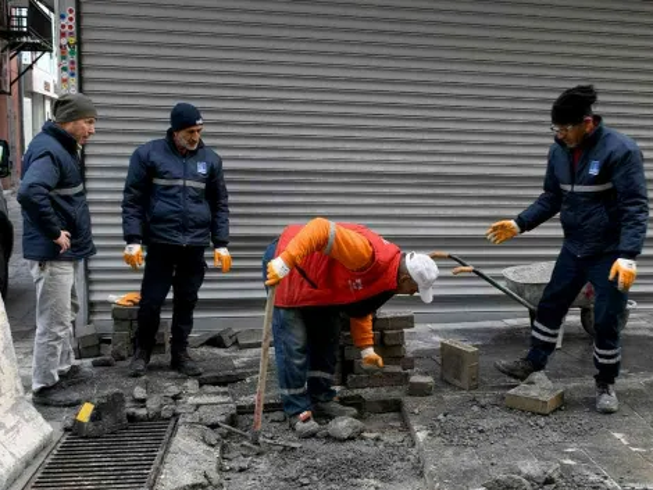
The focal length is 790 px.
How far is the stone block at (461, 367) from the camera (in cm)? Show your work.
Opposite edges: (460, 341), (460, 389)
True span ≈ 33.7 cm
Span in pixels = 389 - 341 = 48 px
Distance = focal length · true span / span in pixels = 790 · 33.7 / 48 = 554.6 cm
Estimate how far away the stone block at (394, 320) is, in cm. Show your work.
Opposite edges: (373, 321), (414, 320)
True span ≈ 29.3 cm
Span in pixels = √((414 - 373)² + (321 - 320)²) = 41 px
Distance = focal length · true span / span in pixels = 790 · 29.3 / 41 = 564.6 cm
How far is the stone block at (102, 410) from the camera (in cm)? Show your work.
Opposite edges: (73, 420), (127, 420)
True span ≈ 33.1 cm
Span in pixels = 127 - 73 = 54 px
Distance = focal length · true span / span in pixels = 790 · 33.1 / 54 = 484.2 cm
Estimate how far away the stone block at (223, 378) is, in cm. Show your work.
Opposite edges: (197, 380), (248, 377)
True span ≈ 36.8 cm
Span in pixels = √((248 - 197)² + (380 - 377)²) = 51 px
Distance = focal length · true span / span in pixels = 790 · 36.8 / 51 = 570.0 cm
